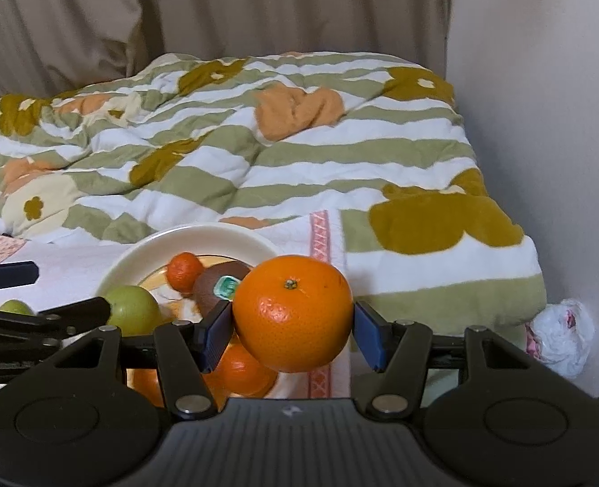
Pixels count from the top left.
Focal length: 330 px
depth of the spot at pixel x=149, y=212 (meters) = 0.57
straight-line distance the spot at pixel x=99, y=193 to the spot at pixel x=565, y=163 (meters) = 1.02
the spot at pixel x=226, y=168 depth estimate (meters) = 0.65
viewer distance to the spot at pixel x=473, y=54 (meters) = 0.79
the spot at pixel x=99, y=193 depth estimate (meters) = 0.68
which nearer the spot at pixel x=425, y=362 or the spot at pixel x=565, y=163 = spot at pixel x=425, y=362
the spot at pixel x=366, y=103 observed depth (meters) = 0.78
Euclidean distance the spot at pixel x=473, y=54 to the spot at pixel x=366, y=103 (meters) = 0.41
